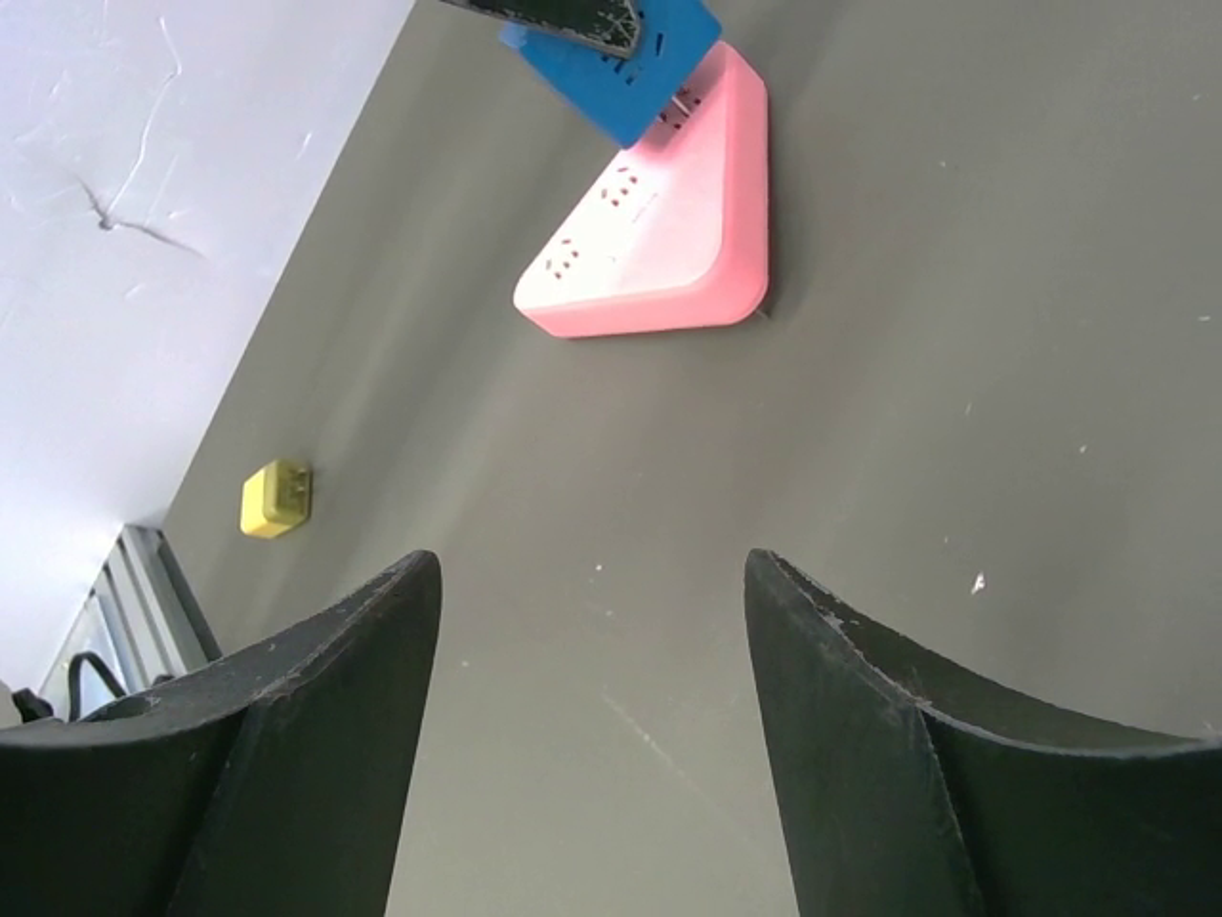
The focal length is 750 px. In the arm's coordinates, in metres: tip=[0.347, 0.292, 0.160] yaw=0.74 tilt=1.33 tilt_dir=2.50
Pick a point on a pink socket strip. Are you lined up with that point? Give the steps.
Pink socket strip: at (659, 249)
Where the gripper would land if it went straight down: (851, 652)
Offset right in the image ≈ -0.043 m
Offset up in the image ≈ 0.160 m
Image right, in the arm's axes = (cos(yaw), sin(yaw)) = (cos(0.74), sin(0.74)) = (0.738, 0.674)
Image up, in the arm's axes = (-sin(yaw), cos(yaw)) = (-0.674, 0.738)
Move = offset right * image right + offset up * image up = -0.043 * (0.738, 0.674) + 0.160 * (-0.674, 0.738) = (-0.140, 0.089) m
Goal = tip + move = (0.347, 0.292) + (-0.140, 0.089) = (0.207, 0.381) m
Length of the move = sqrt((-0.140)^2 + 0.089^2) = 0.166 m
Lined up (within 0.02 m)? 0.166 >= 0.02, so no
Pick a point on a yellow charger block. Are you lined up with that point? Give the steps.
Yellow charger block: at (277, 491)
Where the gripper would land if it went straight down: (851, 652)
Offset right in the image ≈ -0.357 m
Offset up in the image ≈ 0.131 m
Image right, in the arm's axes = (cos(yaw), sin(yaw)) = (cos(0.74), sin(0.74)) = (0.738, 0.674)
Image up, in the arm's axes = (-sin(yaw), cos(yaw)) = (-0.674, 0.738)
Move = offset right * image right + offset up * image up = -0.357 * (0.738, 0.674) + 0.131 * (-0.674, 0.738) = (-0.352, -0.144) m
Goal = tip + move = (0.347, 0.292) + (-0.352, -0.144) = (-0.005, 0.148) m
Length of the move = sqrt((-0.352)^2 + (-0.144)^2) = 0.380 m
Lined up (within 0.02 m)? 0.380 >= 0.02, so no
